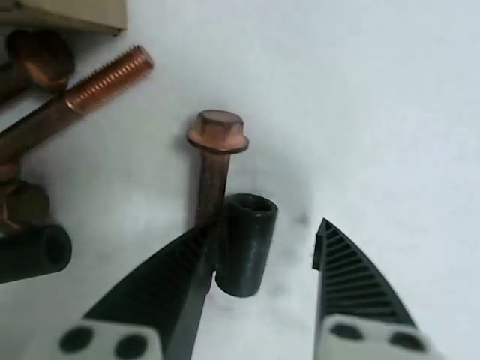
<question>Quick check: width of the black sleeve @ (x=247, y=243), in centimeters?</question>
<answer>around 1.9cm</answer>
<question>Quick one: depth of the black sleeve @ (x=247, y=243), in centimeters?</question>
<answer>around 12.5cm</answer>
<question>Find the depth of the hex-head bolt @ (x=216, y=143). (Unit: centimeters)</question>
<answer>around 12.1cm</answer>
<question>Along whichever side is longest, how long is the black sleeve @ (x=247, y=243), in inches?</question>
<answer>around 1.6in</answer>
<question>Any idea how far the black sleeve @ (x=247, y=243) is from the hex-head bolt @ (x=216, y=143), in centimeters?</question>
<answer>around 3.8cm</answer>
